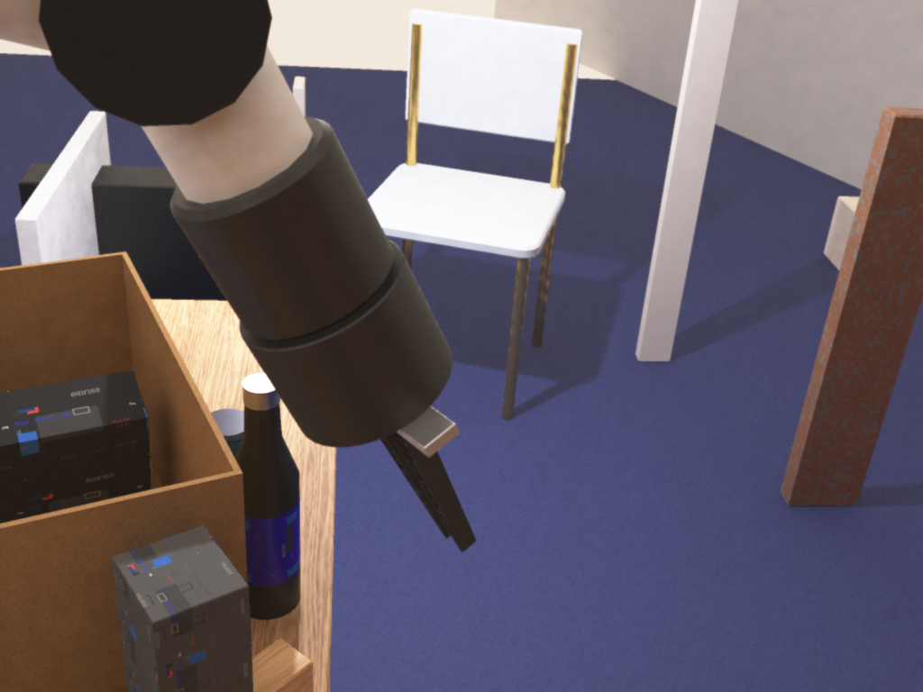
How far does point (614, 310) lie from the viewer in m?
3.133

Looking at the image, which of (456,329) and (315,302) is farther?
(456,329)

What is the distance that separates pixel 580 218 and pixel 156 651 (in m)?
3.171

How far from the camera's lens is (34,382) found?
1095 mm

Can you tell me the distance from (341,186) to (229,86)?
0.063 metres

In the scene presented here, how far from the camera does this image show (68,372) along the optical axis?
1107 mm

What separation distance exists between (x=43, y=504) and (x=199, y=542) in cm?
29.2

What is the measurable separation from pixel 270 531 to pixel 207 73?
0.611 meters

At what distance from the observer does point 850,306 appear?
211.7 centimetres

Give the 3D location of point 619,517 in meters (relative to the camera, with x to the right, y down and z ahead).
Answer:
(0.339, 0.368, 2.291)

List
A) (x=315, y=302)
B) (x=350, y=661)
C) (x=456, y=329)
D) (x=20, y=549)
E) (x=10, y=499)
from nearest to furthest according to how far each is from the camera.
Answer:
1. (x=315, y=302)
2. (x=20, y=549)
3. (x=10, y=499)
4. (x=350, y=661)
5. (x=456, y=329)

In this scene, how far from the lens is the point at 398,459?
0.508 meters

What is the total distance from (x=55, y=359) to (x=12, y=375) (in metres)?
0.044

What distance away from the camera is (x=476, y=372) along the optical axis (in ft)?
9.101

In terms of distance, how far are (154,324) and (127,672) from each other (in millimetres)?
331

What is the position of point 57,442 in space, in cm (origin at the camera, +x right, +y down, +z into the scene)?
(-34.4, 8.3, 91.0)

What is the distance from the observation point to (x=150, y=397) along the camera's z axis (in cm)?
106.5

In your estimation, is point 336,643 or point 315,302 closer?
point 315,302

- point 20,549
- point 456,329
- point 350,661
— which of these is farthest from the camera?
point 456,329

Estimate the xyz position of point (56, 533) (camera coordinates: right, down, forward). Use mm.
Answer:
(-276, 128, 727)

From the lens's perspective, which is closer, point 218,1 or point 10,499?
point 218,1

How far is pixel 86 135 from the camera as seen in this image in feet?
8.755

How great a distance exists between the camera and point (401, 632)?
195.5 centimetres
